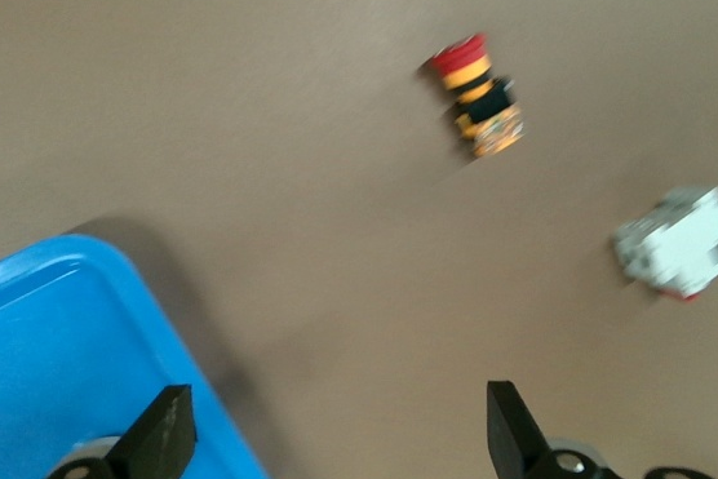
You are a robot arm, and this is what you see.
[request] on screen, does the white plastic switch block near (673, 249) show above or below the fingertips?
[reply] above
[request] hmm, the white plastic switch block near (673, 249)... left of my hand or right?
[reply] right
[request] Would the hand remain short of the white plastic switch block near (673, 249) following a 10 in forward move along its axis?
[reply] no
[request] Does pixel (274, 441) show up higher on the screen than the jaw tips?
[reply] no
